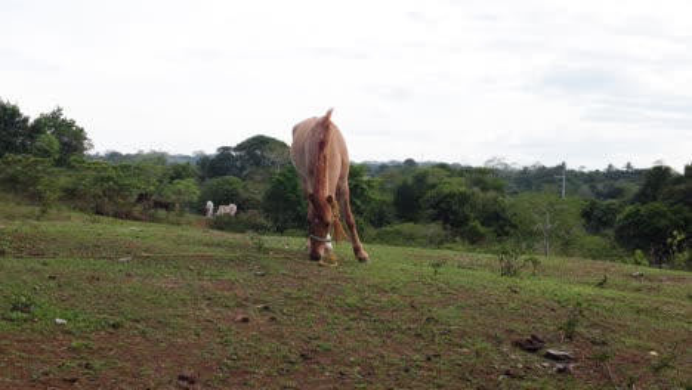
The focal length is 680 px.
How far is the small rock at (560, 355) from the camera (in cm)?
587.9
